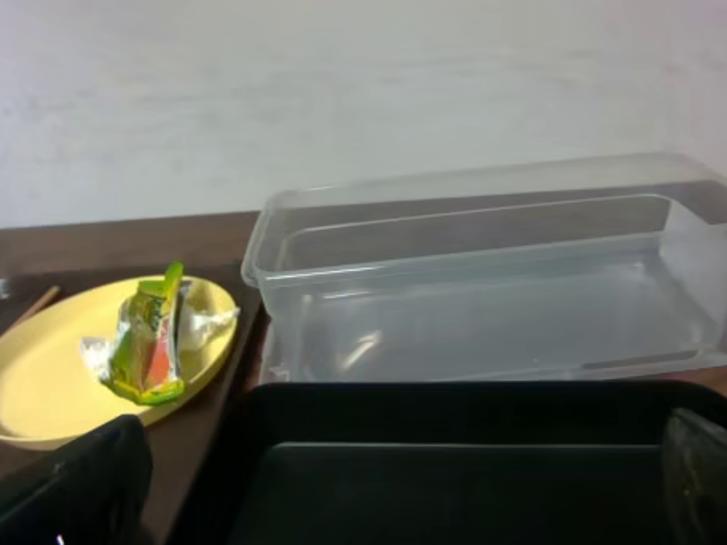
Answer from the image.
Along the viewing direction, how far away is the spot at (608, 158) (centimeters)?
55.5 centimeters
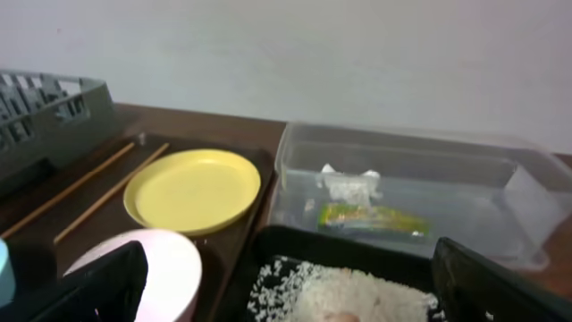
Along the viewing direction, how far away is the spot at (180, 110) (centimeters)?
67.5 centimeters
